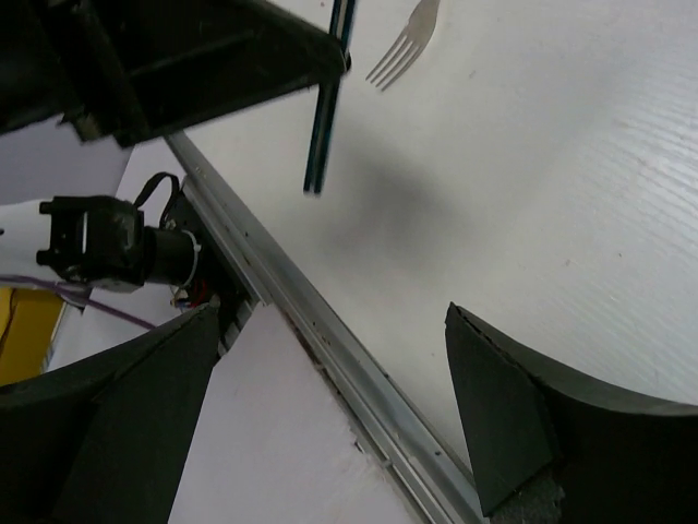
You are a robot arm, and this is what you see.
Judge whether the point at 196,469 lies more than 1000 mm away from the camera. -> No.
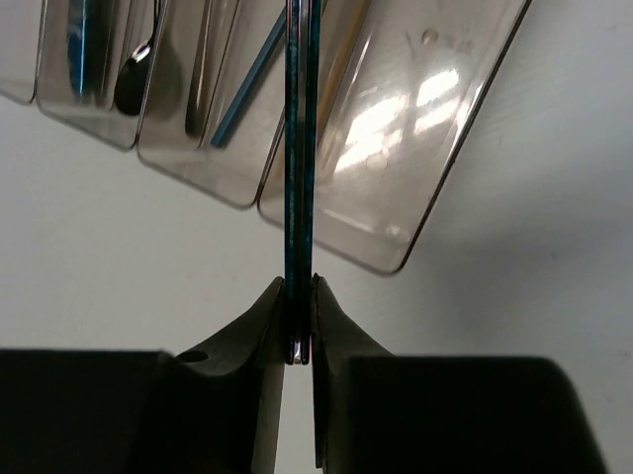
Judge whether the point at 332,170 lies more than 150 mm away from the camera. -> Yes.
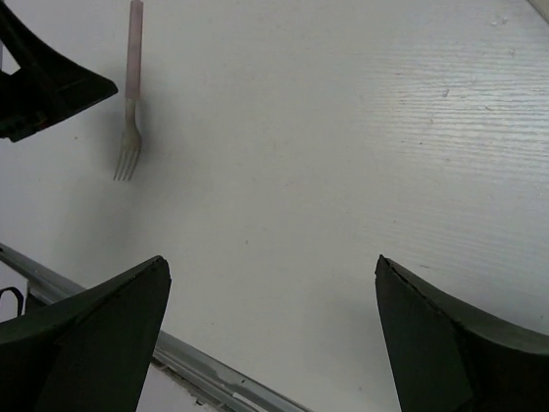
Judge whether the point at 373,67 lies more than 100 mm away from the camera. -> Yes.
